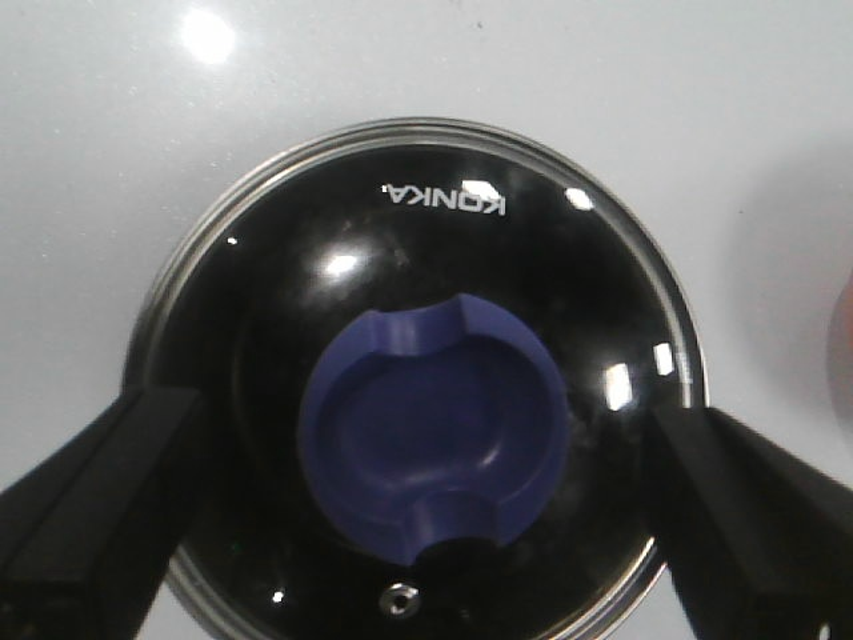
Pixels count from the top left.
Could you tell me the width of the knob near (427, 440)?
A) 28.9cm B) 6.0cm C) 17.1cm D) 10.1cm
B) 6.0cm
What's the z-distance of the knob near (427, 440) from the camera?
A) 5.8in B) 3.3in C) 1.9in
A) 5.8in
